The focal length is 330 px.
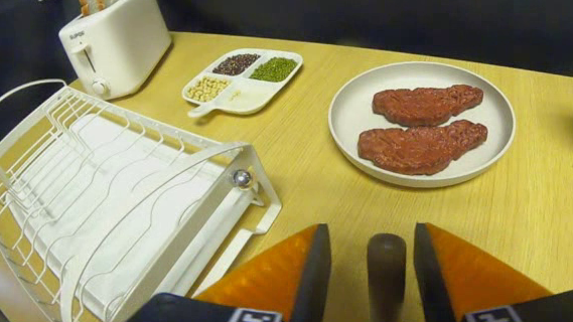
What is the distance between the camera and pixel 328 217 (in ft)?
0.946

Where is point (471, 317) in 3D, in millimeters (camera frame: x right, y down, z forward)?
(45, 53, 71)

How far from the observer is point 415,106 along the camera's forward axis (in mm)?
333

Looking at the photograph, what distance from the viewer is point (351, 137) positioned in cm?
34.0

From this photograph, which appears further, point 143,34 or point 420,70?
point 143,34

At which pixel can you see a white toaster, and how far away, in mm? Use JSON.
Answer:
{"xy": [117, 37], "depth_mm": 444}

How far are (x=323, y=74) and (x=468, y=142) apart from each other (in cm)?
23.5

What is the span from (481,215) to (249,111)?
29.1 centimetres

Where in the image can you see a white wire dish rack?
[107, 196]

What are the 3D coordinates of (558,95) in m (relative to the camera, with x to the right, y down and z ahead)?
(0.329, -0.079, 0.296)

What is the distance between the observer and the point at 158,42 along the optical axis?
0.573 m

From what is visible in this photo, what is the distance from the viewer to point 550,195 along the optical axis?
0.745 ft

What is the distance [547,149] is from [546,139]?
0.056 ft

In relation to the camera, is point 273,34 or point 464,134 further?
point 273,34

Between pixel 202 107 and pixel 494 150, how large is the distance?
1.157 feet

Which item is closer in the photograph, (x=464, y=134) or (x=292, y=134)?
(x=464, y=134)

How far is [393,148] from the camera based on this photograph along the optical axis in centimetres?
30.3

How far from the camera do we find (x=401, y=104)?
1.117ft

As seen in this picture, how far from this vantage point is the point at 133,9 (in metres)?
0.475

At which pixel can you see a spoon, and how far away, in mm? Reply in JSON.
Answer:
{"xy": [387, 297], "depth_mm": 122}

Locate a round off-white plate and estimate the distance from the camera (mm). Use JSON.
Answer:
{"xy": [348, 126], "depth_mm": 351}
